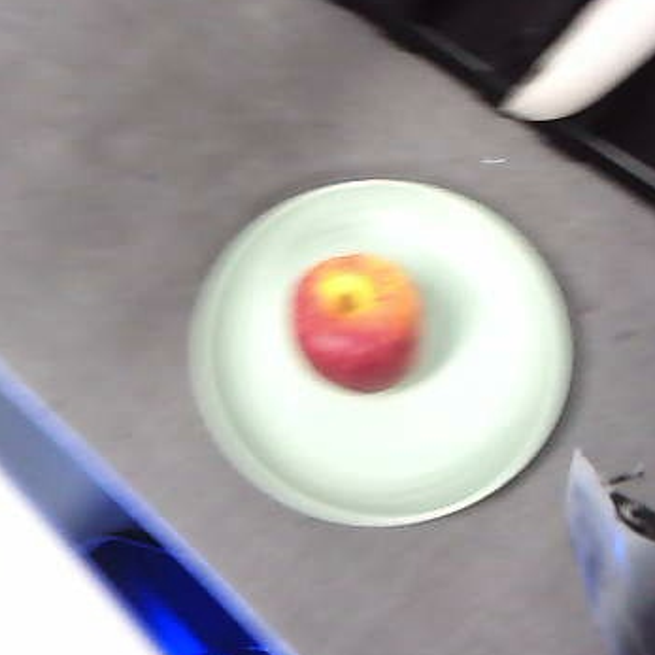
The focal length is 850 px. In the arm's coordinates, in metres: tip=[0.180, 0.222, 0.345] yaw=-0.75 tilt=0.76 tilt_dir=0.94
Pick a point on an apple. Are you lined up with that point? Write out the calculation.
Apple: pixel (357, 306)
Going straight down, the gripper lands at: (344, 626)
Error right in the image ≈ 0.012 m
Error up in the image ≈ 0.147 m
Image right, in the arm's axes = (cos(yaw), sin(yaw)) = (cos(-0.75), sin(-0.75)) = (0.732, -0.682)
Image up, in the arm's axes = (-sin(yaw), cos(yaw)) = (0.682, 0.732)
Move = error right × image right + error up × image up = 0.012 × (0.732, -0.682) + 0.147 × (0.682, 0.732) = (0.109, 0.099) m
Target = tip + move = (0.180, 0.222) + (0.109, 0.099) = (0.289, 0.321) m
Length of the move = √(0.109² + 0.099²) = 0.147 m
Lined up (within 0.02 m)? 0.147 ≥ 0.02, so no
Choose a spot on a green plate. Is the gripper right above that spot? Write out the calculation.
Green plate: pixel (416, 450)
Going straight down, the gripper lands at: (344, 626)
Error right in the image ≈ 0.041 m
Error up in the image ≈ 0.090 m
Image right, in the arm's axes = (cos(yaw), sin(yaw)) = (cos(-0.75), sin(-0.75)) = (0.732, -0.682)
Image up, in the arm's axes = (-sin(yaw), cos(yaw)) = (0.682, 0.732)
Move = error right × image right + error up × image up = 0.041 × (0.732, -0.682) + 0.090 × (0.682, 0.732) = (0.091, 0.038) m
Target = tip + move = (0.180, 0.222) + (0.091, 0.038) = (0.271, 0.260) m
Length of the move = √(0.091² + 0.038²) = 0.099 m
Lined up (within 0.02 m)? 0.099 ≥ 0.02, so no
